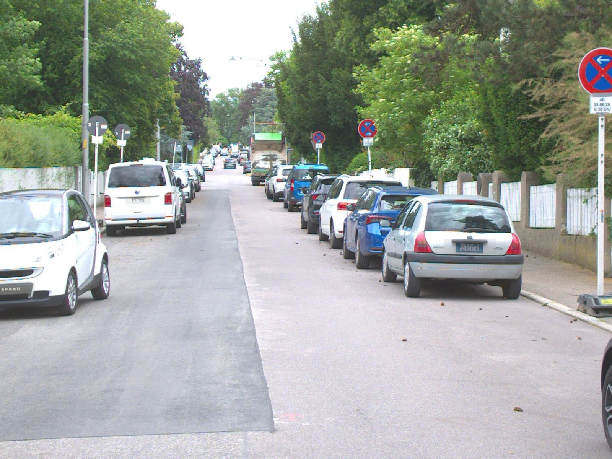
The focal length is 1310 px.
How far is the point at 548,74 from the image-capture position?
25509 mm

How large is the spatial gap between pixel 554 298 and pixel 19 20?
99.5 feet

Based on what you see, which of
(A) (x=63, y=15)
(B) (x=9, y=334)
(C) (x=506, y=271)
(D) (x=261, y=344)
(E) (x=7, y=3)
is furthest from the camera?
(A) (x=63, y=15)

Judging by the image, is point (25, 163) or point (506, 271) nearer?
point (506, 271)

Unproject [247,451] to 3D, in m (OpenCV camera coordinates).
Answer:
(-0.35, 1.32, 7.85)

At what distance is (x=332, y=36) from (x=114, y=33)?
24.0 m

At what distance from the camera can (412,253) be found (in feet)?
61.5

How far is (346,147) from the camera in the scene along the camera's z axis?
76.2 metres

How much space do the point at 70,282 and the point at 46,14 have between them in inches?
1454

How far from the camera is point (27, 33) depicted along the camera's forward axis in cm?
4330

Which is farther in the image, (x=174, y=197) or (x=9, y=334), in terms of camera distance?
(x=174, y=197)

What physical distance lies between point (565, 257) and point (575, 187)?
4.51ft

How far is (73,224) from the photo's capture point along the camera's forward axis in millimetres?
16438

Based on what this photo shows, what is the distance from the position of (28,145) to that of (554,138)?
16578 mm

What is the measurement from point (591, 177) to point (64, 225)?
941 cm

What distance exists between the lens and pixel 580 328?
1500 centimetres

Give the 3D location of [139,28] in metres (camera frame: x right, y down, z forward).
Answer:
(-6.67, -7.95, 52.21)

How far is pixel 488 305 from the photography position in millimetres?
17463

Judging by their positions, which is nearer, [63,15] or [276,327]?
[276,327]

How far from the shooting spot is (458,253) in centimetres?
1766

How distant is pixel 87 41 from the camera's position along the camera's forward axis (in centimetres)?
5242

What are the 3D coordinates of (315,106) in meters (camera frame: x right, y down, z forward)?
(0.55, -7.01, 74.99)

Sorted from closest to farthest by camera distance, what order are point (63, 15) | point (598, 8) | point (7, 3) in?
point (598, 8) → point (7, 3) → point (63, 15)
